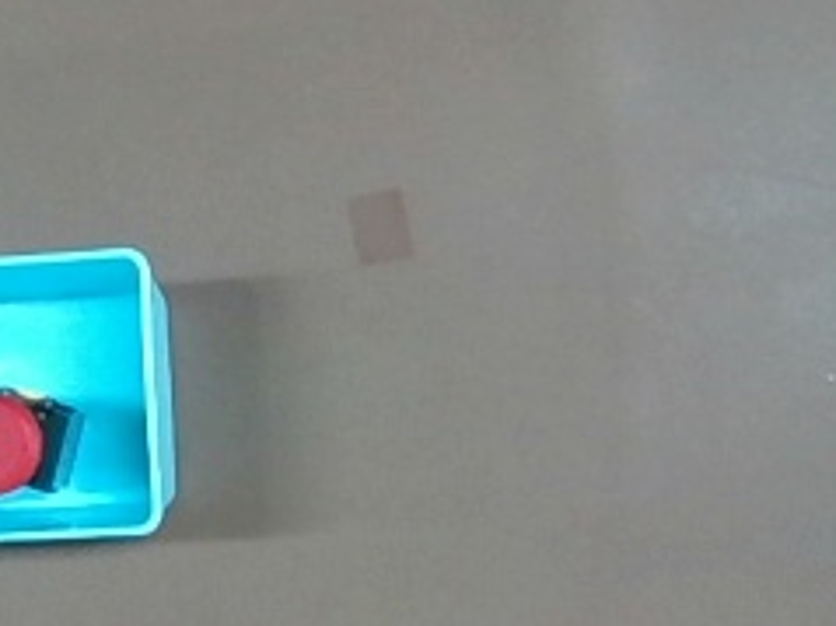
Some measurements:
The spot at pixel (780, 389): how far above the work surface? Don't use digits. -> zero inches
